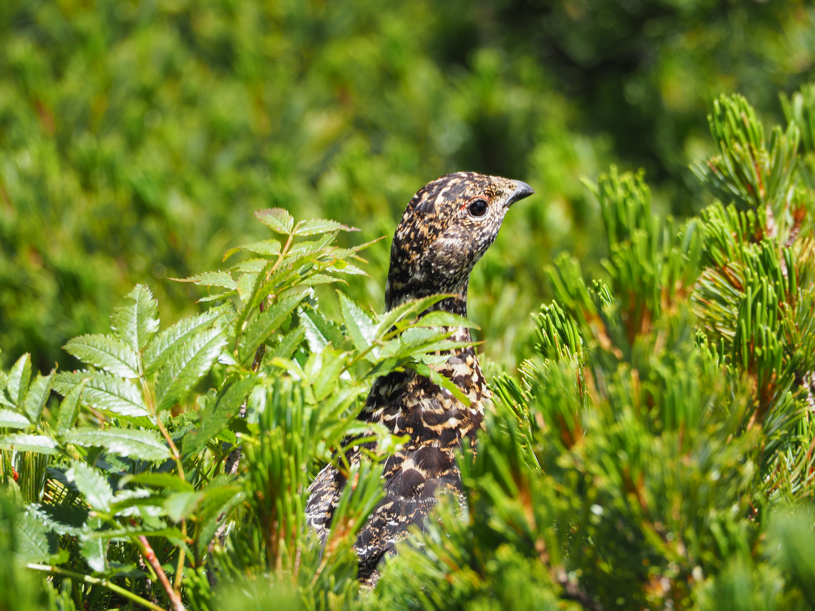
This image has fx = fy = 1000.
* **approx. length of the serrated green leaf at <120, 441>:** 1.8 inches.
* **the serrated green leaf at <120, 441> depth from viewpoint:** 16.7 inches.
